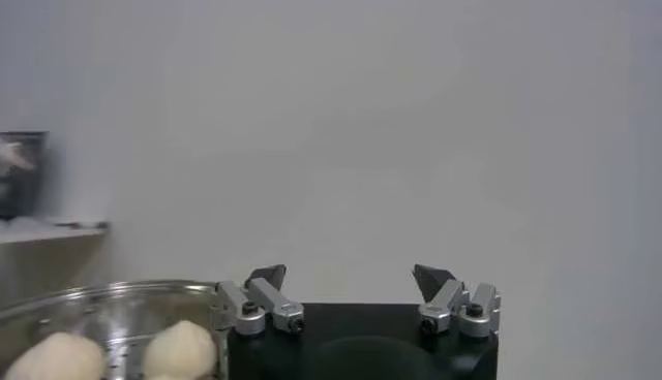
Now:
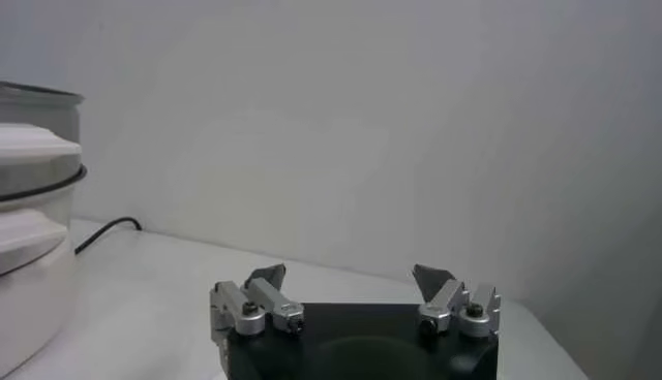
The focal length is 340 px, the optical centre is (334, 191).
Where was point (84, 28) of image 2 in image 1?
[264, 200]
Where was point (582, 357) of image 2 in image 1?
out of view
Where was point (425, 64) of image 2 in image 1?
[619, 225]
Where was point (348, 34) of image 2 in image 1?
[512, 196]
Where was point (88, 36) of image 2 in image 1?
[266, 207]
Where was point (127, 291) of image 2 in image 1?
out of view
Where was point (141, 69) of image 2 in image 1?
[307, 233]
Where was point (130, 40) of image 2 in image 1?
[298, 209]
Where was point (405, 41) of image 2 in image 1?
[587, 201]
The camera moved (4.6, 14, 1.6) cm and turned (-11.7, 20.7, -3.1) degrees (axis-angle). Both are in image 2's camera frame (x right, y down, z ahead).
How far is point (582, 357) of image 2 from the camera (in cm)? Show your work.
In image 1: out of view, so can't triangulate
Depth ≈ 52.0 cm
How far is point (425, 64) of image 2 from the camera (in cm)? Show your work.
In image 1: (619, 225)
Lens distortion: small
With the camera's turn undone = (619, 225) rotated by (11.7, -20.7, 3.1) degrees = (452, 164)
Shift in y = 164 - 64 = 100 px
Pixels from centre = 164 - 191 = -27 px
Depth = (focal length * move down - pixels from centre * move ahead) / shift = (340 * 14 - (-27) * 1.6) / 100 = (4760 - (-43.2)) / 100 = 4803.2 / 100 = 48.0 cm
